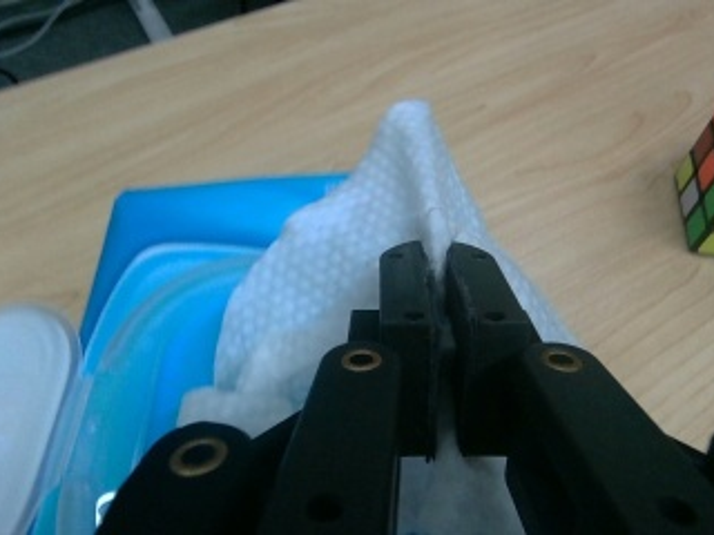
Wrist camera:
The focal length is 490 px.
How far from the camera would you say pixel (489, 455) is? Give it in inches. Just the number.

3.1

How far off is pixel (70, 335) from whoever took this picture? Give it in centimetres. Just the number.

14.6

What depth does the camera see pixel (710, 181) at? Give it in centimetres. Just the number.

21.3

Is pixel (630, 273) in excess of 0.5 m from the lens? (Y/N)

N

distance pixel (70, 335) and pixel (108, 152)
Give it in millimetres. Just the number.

185

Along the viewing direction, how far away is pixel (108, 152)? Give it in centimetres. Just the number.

29.6

